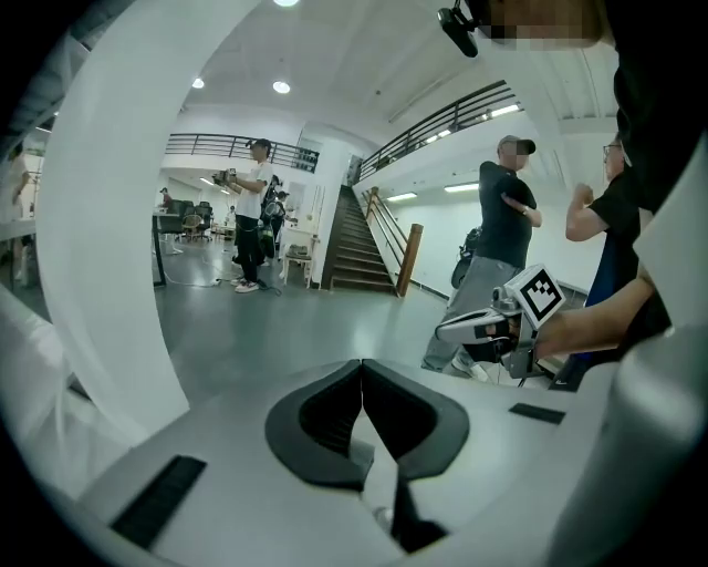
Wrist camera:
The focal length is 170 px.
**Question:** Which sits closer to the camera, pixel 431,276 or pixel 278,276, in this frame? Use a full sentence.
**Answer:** In the depth comparison of pixel 431,276 and pixel 278,276, the closer one is pixel 278,276.

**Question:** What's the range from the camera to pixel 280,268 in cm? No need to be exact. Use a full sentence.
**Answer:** The camera depth at pixel 280,268 is 282 cm.

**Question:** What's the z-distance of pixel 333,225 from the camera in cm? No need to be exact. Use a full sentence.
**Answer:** In this image, the depth of pixel 333,225 is roughly 211 cm.

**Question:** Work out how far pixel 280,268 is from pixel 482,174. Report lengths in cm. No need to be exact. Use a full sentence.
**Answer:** Pixel 482,174 lies at a distance from pixel 280,268 of about 298 cm.

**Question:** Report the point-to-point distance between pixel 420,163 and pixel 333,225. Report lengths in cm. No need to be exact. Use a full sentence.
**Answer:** The Euclidean distance from pixel 420,163 to pixel 333,225 measures 206 cm.

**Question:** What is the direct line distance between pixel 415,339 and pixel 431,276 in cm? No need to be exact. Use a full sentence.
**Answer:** Taking depth into account, pixel 415,339 and pixel 431,276 are 260 cm apart.

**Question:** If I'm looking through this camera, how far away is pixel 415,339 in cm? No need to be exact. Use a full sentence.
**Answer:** From the lens, pixel 415,339 is about 155 cm away.

